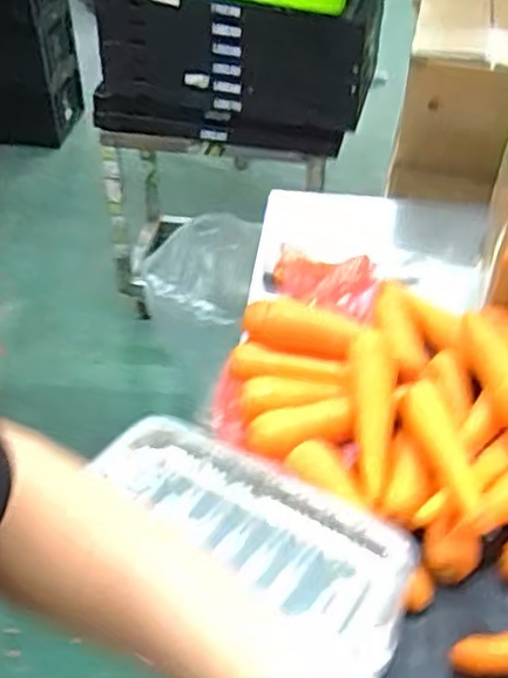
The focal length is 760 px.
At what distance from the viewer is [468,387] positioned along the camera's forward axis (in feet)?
2.564

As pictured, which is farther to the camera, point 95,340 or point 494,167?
point 95,340

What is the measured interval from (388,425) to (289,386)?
106 mm

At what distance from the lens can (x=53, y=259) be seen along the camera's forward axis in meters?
2.395

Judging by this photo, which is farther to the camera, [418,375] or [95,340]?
[95,340]

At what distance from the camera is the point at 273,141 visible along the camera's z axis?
1766mm

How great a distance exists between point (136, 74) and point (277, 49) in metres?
0.329

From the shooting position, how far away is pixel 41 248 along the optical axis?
2437 millimetres

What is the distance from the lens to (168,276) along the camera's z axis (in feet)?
4.337

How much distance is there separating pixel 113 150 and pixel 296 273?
1140 millimetres

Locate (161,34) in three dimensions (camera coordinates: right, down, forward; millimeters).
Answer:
(-192, -639, 1696)

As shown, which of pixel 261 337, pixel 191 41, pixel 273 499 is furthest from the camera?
pixel 191 41

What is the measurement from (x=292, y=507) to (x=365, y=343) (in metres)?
0.247

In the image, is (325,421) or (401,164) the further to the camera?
(401,164)

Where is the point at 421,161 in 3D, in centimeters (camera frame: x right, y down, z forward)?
(26.9, -28.2, 123.1)

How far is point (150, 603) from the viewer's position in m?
0.357

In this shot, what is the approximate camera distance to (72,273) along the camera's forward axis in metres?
2.346

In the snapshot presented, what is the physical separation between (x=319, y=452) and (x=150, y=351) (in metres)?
1.403

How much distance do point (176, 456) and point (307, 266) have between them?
1.373 ft

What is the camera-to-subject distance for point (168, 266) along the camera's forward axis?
131.8 centimetres

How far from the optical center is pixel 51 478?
15.09 inches

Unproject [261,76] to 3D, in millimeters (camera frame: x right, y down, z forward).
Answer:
(18, -550, 1669)

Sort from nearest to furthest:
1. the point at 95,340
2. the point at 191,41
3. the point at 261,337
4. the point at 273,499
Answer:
1. the point at 273,499
2. the point at 261,337
3. the point at 191,41
4. the point at 95,340
